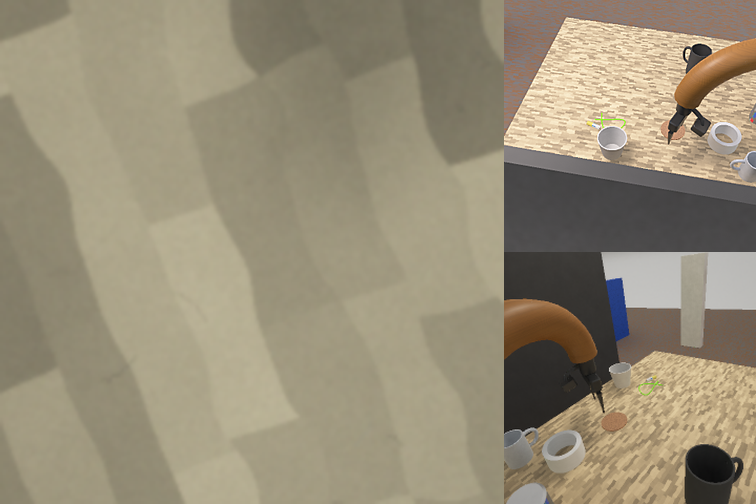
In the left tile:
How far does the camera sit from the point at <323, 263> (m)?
0.152 m
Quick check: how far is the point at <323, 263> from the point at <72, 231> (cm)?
2.9 cm
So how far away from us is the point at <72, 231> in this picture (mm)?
148 mm
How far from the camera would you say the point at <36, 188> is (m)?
0.146 m
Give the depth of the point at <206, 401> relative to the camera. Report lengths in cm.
15.7 cm
